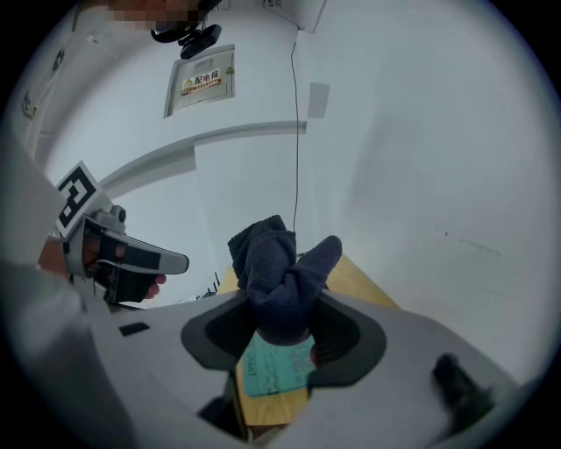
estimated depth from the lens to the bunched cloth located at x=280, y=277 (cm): 9.6
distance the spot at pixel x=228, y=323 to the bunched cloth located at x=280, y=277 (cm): 4.8
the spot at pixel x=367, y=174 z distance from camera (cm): 42.6
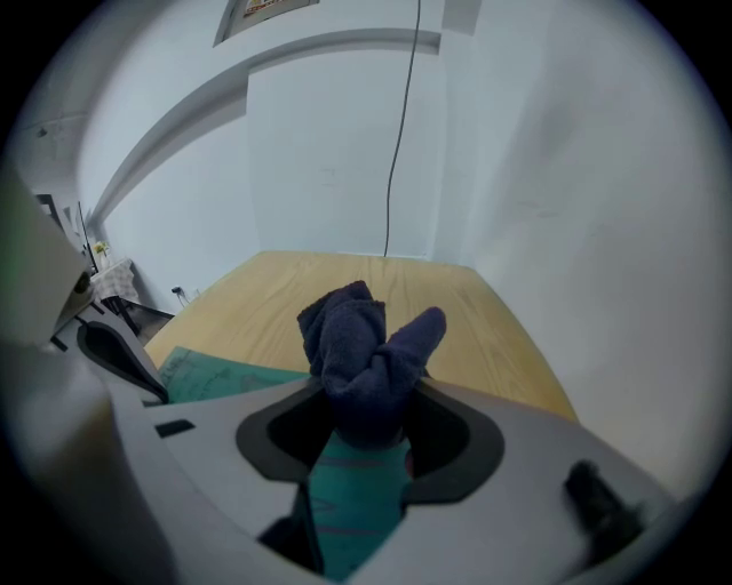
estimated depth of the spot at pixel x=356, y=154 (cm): 46.3
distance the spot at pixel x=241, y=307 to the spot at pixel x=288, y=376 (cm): 18.9
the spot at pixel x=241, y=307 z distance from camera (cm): 24.8
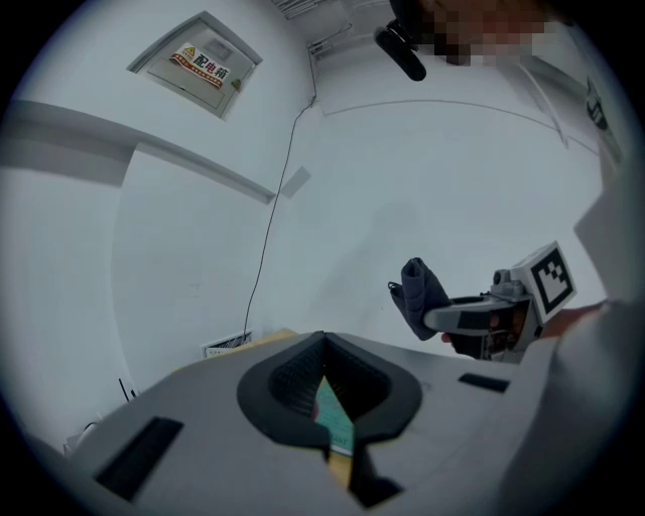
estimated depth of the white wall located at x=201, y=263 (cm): 53.3
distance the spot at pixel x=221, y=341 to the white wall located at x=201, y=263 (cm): 40.3
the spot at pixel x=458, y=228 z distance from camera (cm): 50.2
